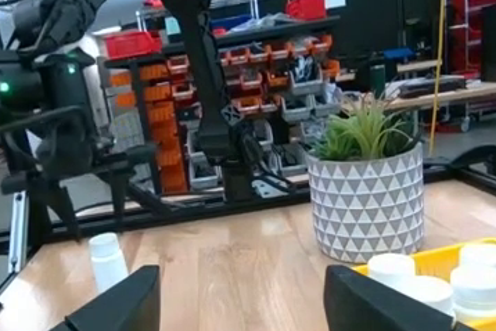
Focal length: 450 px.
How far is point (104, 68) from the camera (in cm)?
245.5
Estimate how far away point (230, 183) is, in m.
0.779
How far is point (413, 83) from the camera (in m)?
2.418
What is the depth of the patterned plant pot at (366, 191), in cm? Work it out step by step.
True size: about 12.4 cm
Opposite edges: (313, 210), (422, 200)
Size in pixels = sqrt((422 - 313)^2 + (210 - 200)^2) = 109 px
Distance = focal length * true size / size in pixels = 450 * 12.4 / 109 = 51.2 cm
